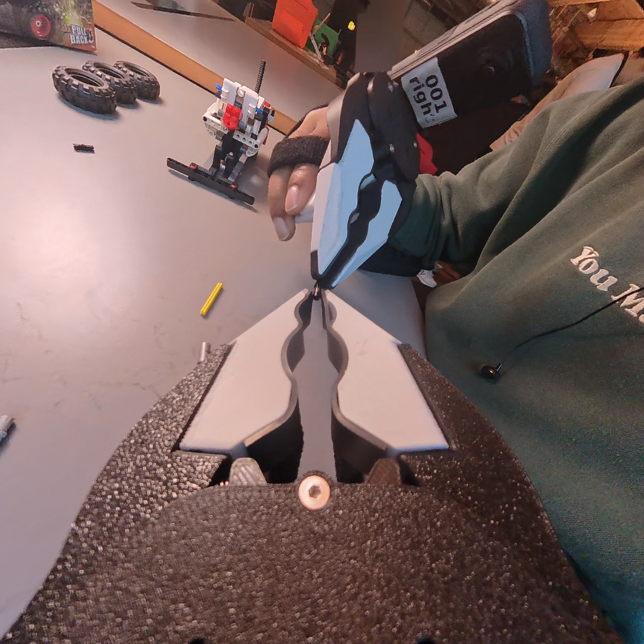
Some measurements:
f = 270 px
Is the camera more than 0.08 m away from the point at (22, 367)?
yes
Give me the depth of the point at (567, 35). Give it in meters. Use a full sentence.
Relative to the camera, the point at (567, 35) sits at a depth of 4.414 m.
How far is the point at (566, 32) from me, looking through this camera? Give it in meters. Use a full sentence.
The depth of the point at (566, 32) is 4.393 m.
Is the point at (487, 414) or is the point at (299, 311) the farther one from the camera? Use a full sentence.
Between the point at (487, 414) and the point at (299, 311), the greater distance from the camera belongs to the point at (487, 414).
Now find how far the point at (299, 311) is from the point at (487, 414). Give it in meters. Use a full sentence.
The distance from the point at (487, 414) to the point at (299, 311) is 0.222 m.
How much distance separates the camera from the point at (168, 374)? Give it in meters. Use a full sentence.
The z-distance from the camera to the point at (168, 374) is 0.177 m.
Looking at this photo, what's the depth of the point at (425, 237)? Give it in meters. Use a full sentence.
Measured from the camera, the point at (425, 237) is 0.399 m away.
